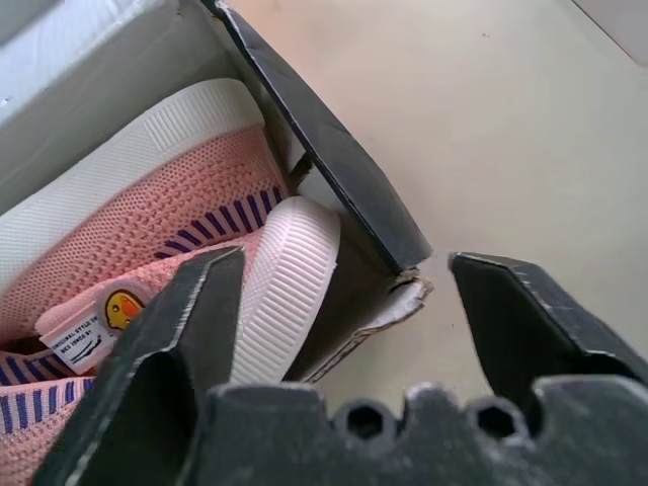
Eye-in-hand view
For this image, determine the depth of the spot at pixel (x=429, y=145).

16.8 centimetres

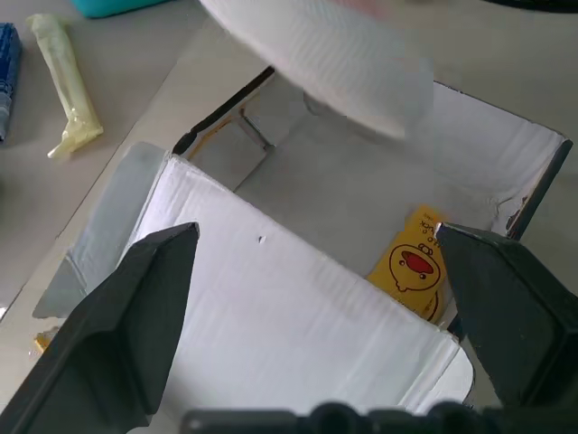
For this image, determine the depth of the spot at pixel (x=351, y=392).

15.2 centimetres

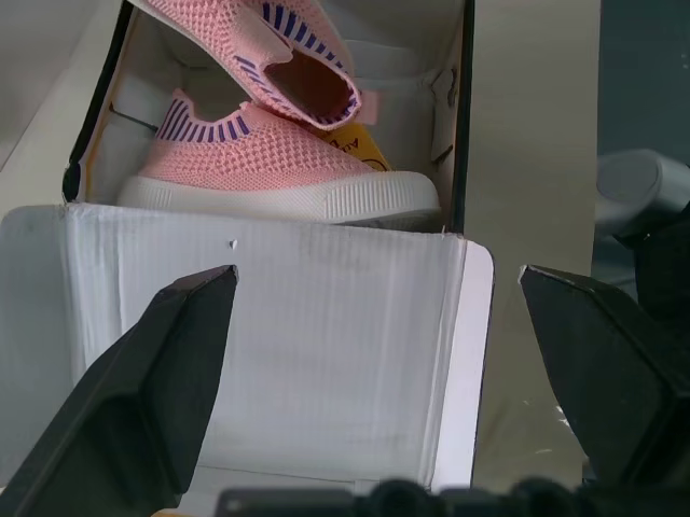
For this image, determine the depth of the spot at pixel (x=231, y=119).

19.5 centimetres

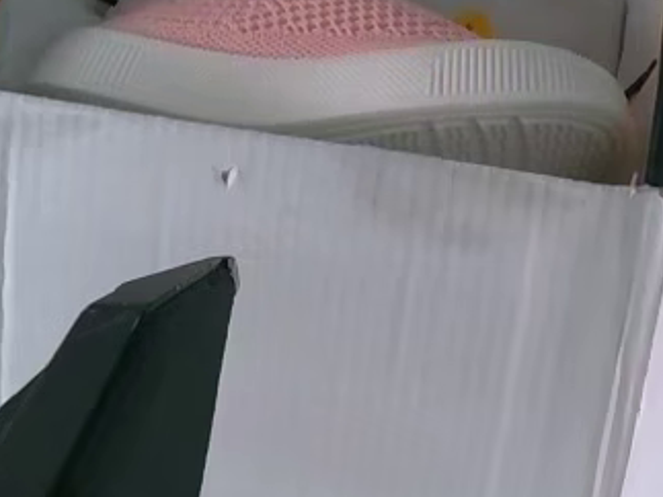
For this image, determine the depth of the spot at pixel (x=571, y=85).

18.8 centimetres

